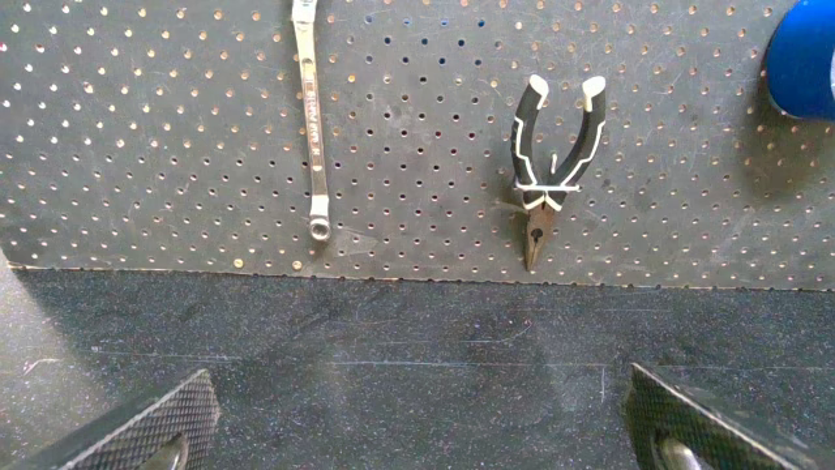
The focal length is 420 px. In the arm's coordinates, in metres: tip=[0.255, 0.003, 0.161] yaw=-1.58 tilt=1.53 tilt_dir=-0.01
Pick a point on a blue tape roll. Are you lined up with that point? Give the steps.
Blue tape roll: pixel (803, 59)
Going straight down, the gripper lands: below the picture
Gap right in the picture ≈ 0.247 m
Gap up in the picture ≈ 0.256 m
Picture right, in the arm's axes = (cos(yaw), sin(yaw)) = (cos(-1.58), sin(-1.58)) = (-0.009, -1.000)
Picture up, in the arm's axes = (-sin(yaw), cos(yaw)) = (1.000, -0.009)
Move = gap right × picture right + gap up × picture up = 0.247 × (-0.009, -1.000) + 0.256 × (1.000, -0.009) = (0.254, -0.249) m
New position = tip + move = (0.255, 0.003) + (0.254, -0.249) = (0.509, -0.246) m
Length of the move = √(0.254² + (-0.249)²) = 0.356 m
Lined up (within 0.02 m)? 0.356 ≥ 0.02, so no
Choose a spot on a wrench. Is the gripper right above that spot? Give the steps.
Wrench: pixel (311, 119)
Going straight down, the gripper lands: below the picture
Gap right in the picture ≈ -0.088 m
Gap up in the picture ≈ 0.242 m
Picture right, in the arm's axes = (cos(yaw), sin(yaw)) = (cos(-1.58), sin(-1.58)) = (-0.009, -1.000)
Picture up, in the arm's axes = (-sin(yaw), cos(yaw)) = (1.000, -0.009)
Move = gap right × picture right + gap up × picture up = -0.088 × (-0.009, -1.000) + 0.242 × (1.000, -0.009) = (0.243, 0.086) m
New position = tip + move = (0.255, 0.003) + (0.243, 0.086) = (0.498, 0.089) m
Length of the move = √(0.243² + 0.086²) = 0.258 m
Lined up (within 0.02 m)? 0.258 ≥ 0.02, so no
